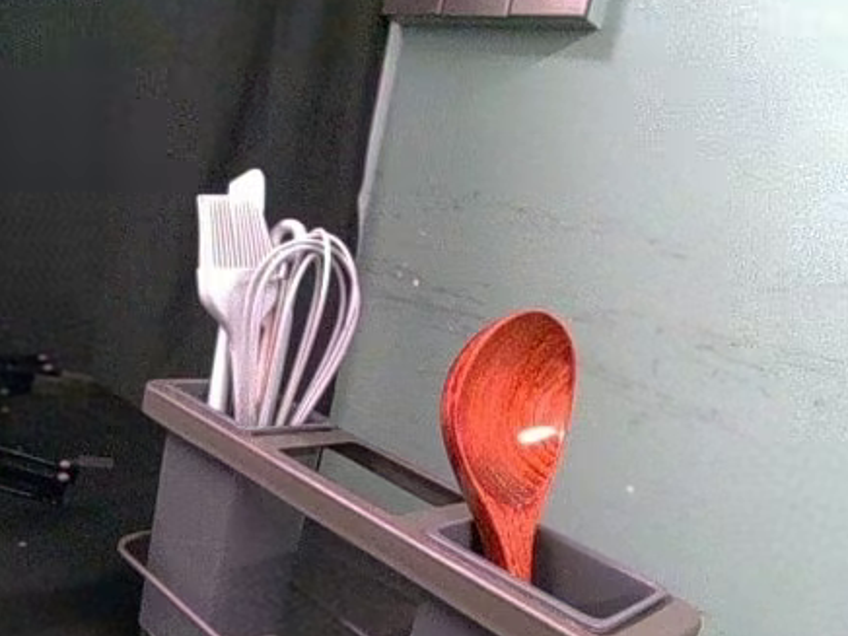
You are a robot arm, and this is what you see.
The span of the spoon at (506, 399) along its longest direction is eight centimetres.
The camera sees the spoon at (506, 399) at a depth of twenty-six centimetres.
